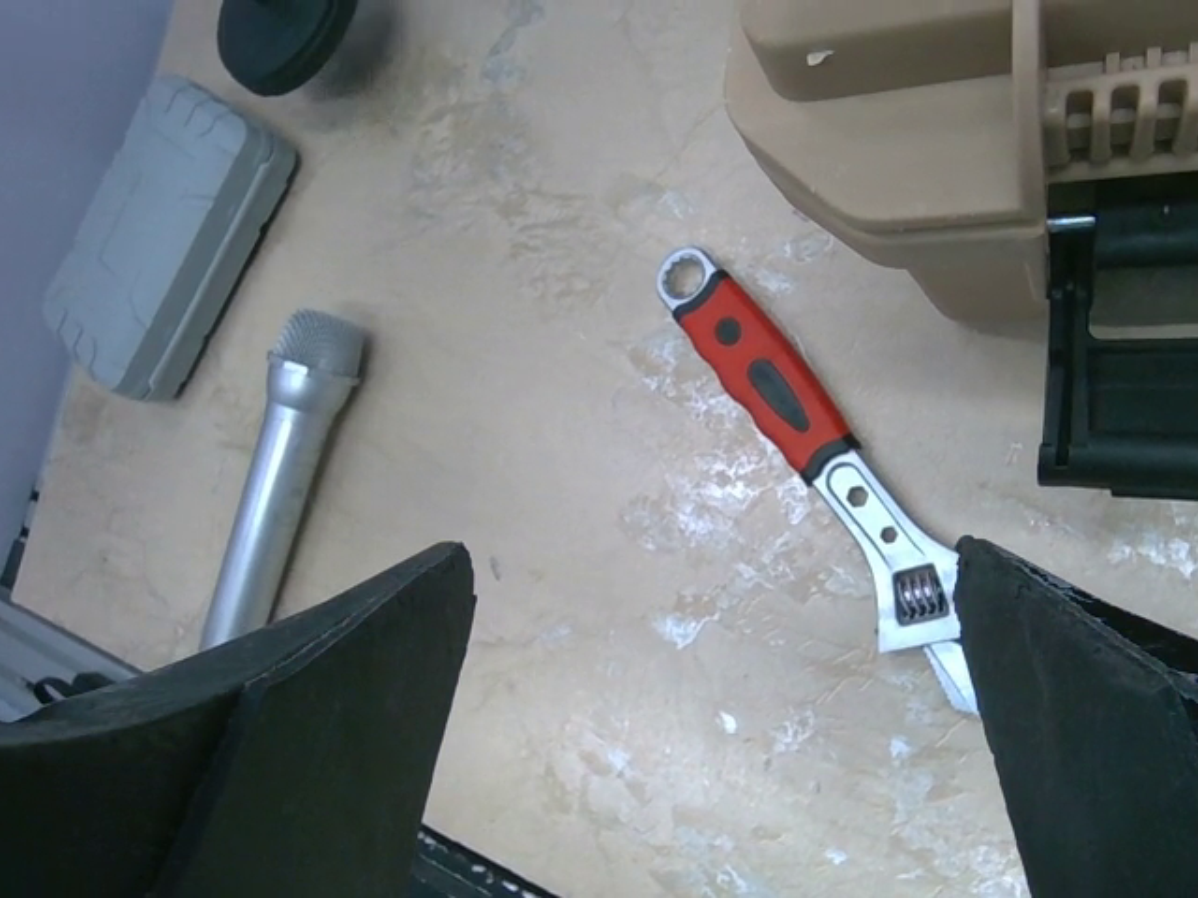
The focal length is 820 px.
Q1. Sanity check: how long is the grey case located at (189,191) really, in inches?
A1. 7.7 inches

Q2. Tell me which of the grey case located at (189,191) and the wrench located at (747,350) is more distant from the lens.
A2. the grey case

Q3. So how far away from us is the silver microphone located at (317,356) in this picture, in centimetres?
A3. 45.2 centimetres

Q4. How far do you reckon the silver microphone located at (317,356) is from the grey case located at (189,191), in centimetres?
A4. 16.5 centimetres

